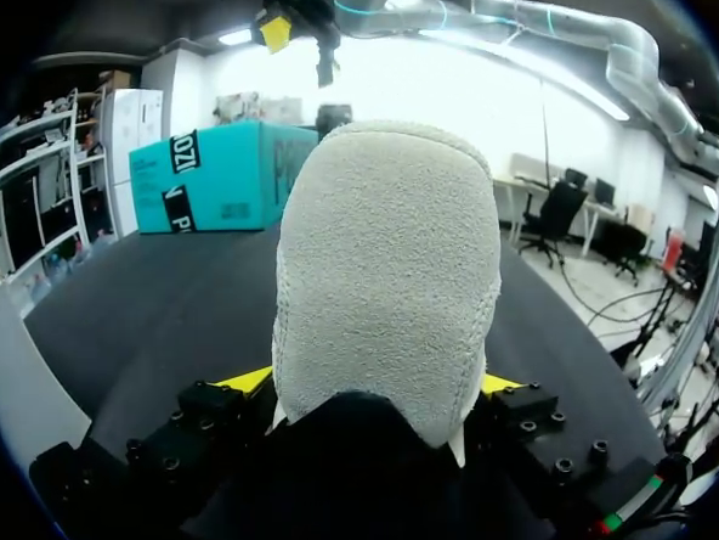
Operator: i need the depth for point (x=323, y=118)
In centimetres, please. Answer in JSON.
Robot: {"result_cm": 237.6}
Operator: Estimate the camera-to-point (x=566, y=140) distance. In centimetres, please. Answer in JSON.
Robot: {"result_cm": 248.2}
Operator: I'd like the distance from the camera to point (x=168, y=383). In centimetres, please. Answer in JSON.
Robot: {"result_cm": 11.3}
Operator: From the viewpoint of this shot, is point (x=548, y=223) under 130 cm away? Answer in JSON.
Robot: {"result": false}
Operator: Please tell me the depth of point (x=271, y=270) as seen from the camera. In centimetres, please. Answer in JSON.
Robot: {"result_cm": 24.7}
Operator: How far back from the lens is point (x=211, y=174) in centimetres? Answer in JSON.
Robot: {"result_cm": 30.6}
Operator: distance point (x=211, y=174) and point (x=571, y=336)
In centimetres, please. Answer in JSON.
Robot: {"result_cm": 46.9}
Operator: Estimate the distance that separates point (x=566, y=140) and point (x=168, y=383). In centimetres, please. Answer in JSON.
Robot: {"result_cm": 440.8}
